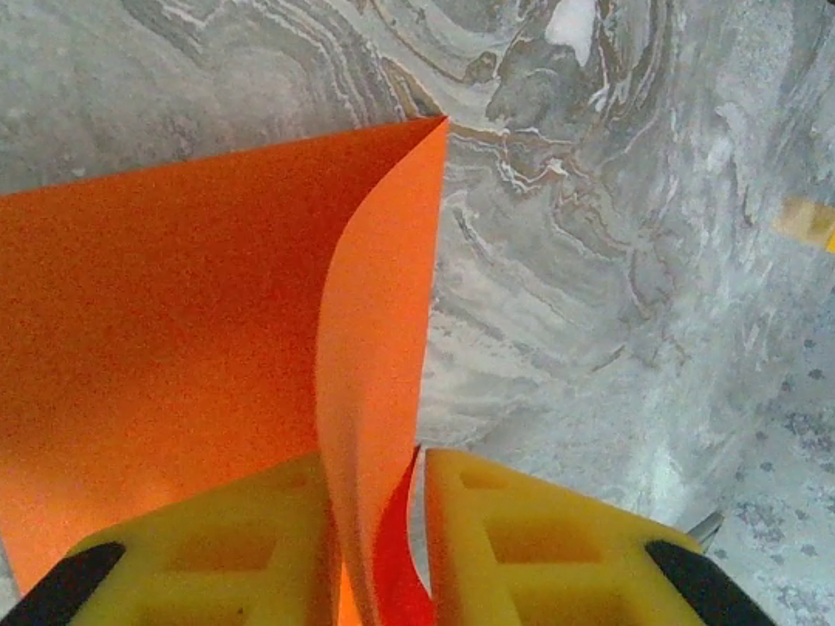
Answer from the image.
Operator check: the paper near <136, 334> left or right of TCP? Left, judging by the image.
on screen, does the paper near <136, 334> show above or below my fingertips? In the picture, the paper near <136, 334> is above the fingertips.
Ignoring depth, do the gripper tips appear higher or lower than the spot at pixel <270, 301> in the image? The gripper tips are lower in the image.
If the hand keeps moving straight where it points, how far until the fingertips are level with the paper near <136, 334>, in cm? The paper near <136, 334> is 1.2 cm ahead.
